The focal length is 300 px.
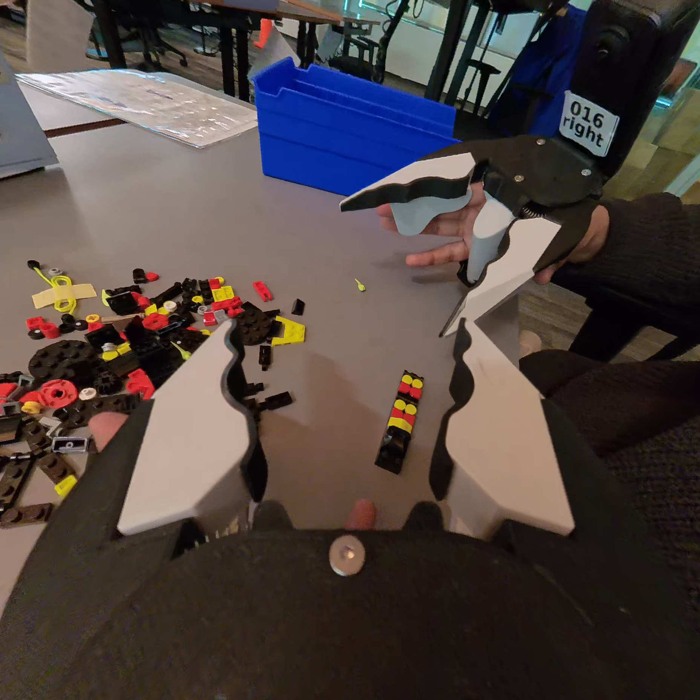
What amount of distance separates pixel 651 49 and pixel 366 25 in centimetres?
553.7

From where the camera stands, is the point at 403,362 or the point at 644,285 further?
the point at 644,285

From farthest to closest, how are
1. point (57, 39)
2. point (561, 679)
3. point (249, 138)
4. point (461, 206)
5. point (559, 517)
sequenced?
1. point (57, 39)
2. point (249, 138)
3. point (461, 206)
4. point (559, 517)
5. point (561, 679)

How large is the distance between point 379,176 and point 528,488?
1.403ft

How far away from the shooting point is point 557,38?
151.6 centimetres

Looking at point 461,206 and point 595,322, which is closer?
point 461,206

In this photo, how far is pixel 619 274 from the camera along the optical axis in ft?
0.961

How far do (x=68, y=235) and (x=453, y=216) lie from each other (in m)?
0.335

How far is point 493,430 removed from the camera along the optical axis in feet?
0.254

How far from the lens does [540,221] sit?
19.2cm

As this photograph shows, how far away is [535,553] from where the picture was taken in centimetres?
5.4

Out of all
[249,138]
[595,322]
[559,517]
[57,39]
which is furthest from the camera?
[57,39]

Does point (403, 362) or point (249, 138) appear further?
point (249, 138)

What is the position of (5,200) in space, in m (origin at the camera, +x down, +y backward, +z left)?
(-0.134, -0.275, 0.309)

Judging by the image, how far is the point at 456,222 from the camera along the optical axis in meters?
0.272

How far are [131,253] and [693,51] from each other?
5938 mm

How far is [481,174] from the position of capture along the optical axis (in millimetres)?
228

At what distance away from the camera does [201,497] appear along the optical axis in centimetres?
6.2

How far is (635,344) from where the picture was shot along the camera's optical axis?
1.575m

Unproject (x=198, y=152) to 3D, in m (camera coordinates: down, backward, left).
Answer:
(-0.273, -0.422, 0.209)

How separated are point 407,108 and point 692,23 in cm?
45.4

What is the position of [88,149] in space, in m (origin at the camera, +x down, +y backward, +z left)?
(-0.239, -0.365, 0.311)

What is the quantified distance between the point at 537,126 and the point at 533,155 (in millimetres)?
1981
